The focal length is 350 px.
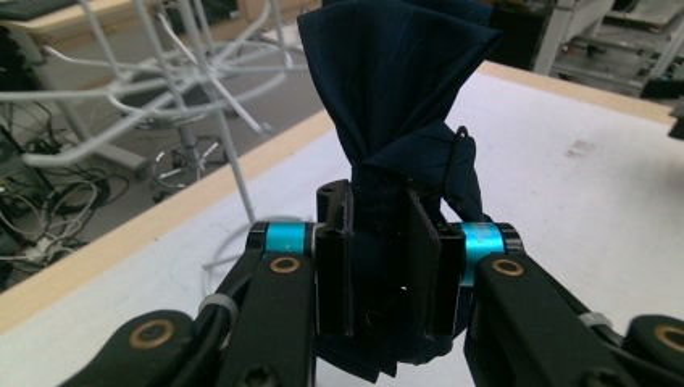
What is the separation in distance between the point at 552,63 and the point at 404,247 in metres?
2.34

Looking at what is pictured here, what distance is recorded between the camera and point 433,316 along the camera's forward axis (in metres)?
0.08

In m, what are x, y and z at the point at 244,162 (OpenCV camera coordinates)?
(-0.136, -0.043, 0.496)

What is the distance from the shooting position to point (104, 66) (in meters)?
1.56

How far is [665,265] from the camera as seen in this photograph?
0.33 metres

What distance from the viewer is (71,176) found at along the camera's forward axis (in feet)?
4.80

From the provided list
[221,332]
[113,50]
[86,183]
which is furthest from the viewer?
[113,50]

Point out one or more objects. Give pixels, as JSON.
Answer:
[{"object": "dark blue bow tie", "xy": [399, 89]}]

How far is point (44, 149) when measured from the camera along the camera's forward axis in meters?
1.58

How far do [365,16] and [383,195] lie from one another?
0.05 metres

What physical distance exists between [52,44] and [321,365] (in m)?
1.72

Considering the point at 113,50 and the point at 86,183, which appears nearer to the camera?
the point at 86,183

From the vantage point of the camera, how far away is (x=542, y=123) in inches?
20.56

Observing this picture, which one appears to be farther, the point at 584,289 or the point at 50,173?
the point at 50,173

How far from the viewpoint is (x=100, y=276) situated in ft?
1.11

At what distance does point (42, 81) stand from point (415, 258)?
180.8 cm

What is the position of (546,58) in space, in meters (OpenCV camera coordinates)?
(1.158, -0.752, 1.952)

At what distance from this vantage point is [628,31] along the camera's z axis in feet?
7.90
